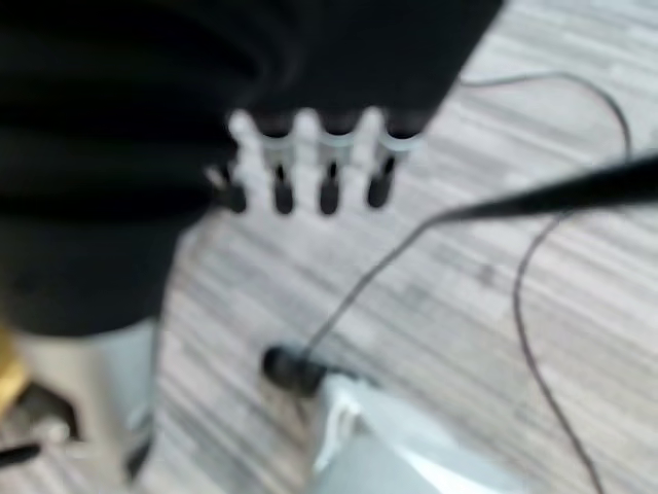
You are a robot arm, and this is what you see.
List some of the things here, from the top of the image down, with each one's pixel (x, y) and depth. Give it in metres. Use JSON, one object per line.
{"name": "black plastic part", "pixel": [378, 192], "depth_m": 0.172}
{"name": "black plastic part", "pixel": [288, 368], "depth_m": 0.553}

